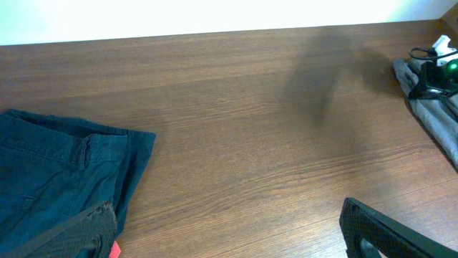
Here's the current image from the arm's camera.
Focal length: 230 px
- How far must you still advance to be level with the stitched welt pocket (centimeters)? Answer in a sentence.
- The forward offset of the stitched welt pocket from the gripper's fingertips along the gripper's pointing direction is 14.4 cm.
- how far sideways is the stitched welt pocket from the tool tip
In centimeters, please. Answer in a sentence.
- The lateral shift required before the jaws line up with the stitched welt pocket is 26.5 cm left.
